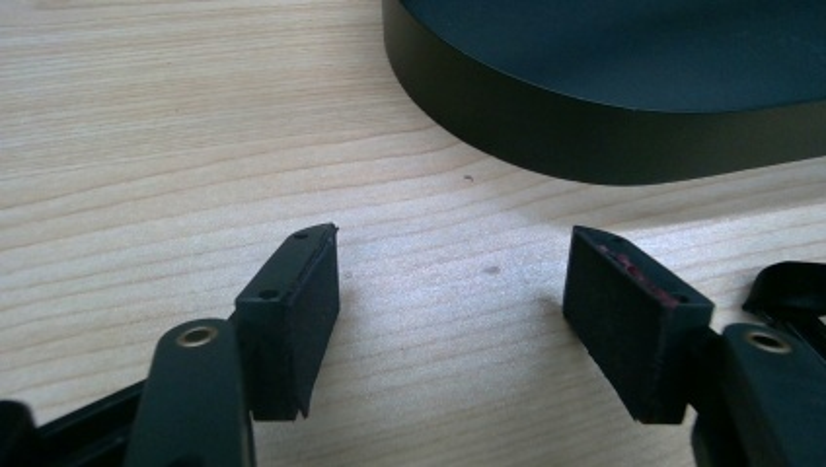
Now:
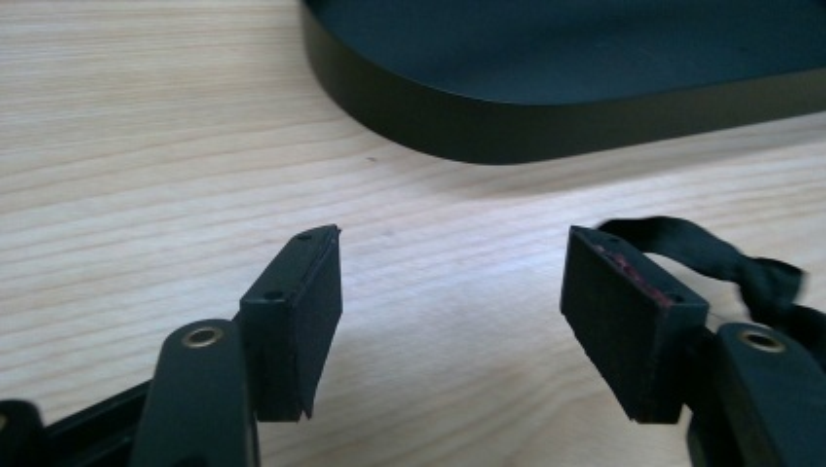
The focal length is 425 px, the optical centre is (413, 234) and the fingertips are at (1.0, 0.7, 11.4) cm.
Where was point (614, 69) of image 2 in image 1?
[761, 63]
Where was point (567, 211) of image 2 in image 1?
[716, 245]
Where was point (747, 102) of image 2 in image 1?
out of view
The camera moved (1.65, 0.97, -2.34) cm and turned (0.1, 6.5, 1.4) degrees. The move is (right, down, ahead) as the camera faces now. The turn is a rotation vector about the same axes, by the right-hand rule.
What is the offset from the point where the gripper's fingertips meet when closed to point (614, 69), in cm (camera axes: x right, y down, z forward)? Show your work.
Match in image 1: (761, 63)
Lens distortion: small
Corrected for the turn = (761, 63) rotated by (-0.1, -6.5, -1.4) degrees = (683, 70)
Parallax in x = 683 - 614 = 69 px
Pixels from centre = 683 - 413 = 270 px
Depth = (focal length × move right - pixels from centre × move ahead) / parallax = (425 × 1.65 - 270 × (-2.34)) / 69 = (701.25 - (-631.8)) / 69 = 1333.05 / 69 = 19.3 cm
Right of the camera = (x - centre x) × depth / focal length = (614 - 413) × 19.3 / 425 = 9.1 cm
Down from the camera = (y - centre y) × depth / focal length = (69 - 234) × 19.3 / 425 = -7.5 cm
From the fingertips = (right, down, depth) - fingertips = (9.1, -7.5, 19.3) - (1.0, 0.7, 11.4) = (8.1, -8.2, 7.9) cm
Would closing now pinch that exact spot? no
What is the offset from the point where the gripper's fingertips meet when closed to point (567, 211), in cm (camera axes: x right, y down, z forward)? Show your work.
Match in image 1: (716, 245)
Lens distortion: small
Corrected for the turn = (716, 245) rotated by (-0.1, -6.5, -1.4) degrees = (649, 239)
Parallax in x = 649 - 567 = 82 px
Pixels from centre = 649 - 413 = 236 px
Depth = (focal length × move right - pixels from centre × move ahead) / parallax = (425 × 1.65 - 236 × (-2.34)) / 82 = (701.25 - (-552.24)) / 82 = 1253.49 / 82 = 15.3 cm
Right of the camera = (x - centre x) × depth / focal length = (567 - 413) × 15.3 / 425 = 5.5 cm
Down from the camera = (y - centre y) × depth / focal length = (211 - 234) × 15.3 / 425 = -0.8 cm
From the fingertips = (right, down, depth) - fingertips = (5.5, -0.8, 15.3) - (1.0, 0.7, 11.4) = (4.5, -1.5, 3.9) cm
Would closing now pinch that exact spot? no
